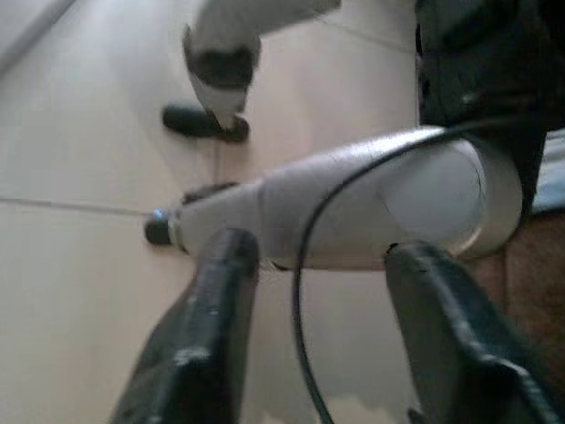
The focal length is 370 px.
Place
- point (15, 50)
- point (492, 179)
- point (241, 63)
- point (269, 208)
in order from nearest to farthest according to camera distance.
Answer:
1. point (492, 179)
2. point (269, 208)
3. point (241, 63)
4. point (15, 50)

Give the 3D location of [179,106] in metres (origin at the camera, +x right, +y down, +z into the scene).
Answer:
(-0.226, -0.230, 0.805)

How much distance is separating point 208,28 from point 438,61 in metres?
0.316

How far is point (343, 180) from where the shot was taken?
220mm

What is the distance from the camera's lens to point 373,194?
0.211 metres

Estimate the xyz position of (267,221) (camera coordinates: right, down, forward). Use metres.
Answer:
(-0.011, 0.007, 0.264)

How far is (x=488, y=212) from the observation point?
7.40 inches

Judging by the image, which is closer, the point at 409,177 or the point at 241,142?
the point at 409,177

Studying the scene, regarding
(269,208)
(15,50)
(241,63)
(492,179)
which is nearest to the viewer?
(492,179)

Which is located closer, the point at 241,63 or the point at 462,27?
the point at 462,27

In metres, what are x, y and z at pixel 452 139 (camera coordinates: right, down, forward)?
(0.091, -0.038, 0.195)

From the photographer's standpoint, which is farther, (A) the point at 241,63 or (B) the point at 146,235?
(B) the point at 146,235

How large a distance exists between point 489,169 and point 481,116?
0.038m

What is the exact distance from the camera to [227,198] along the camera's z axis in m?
0.320

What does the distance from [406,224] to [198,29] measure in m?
0.392

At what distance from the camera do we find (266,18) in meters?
0.409

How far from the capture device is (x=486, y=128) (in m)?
0.199

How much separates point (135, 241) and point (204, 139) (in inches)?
10.41

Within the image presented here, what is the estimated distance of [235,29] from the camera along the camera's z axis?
439mm

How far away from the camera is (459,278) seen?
7.3cm

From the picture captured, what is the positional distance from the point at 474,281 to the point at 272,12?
40.0 cm

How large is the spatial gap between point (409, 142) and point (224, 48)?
360 millimetres

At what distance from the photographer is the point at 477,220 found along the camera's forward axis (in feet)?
0.615
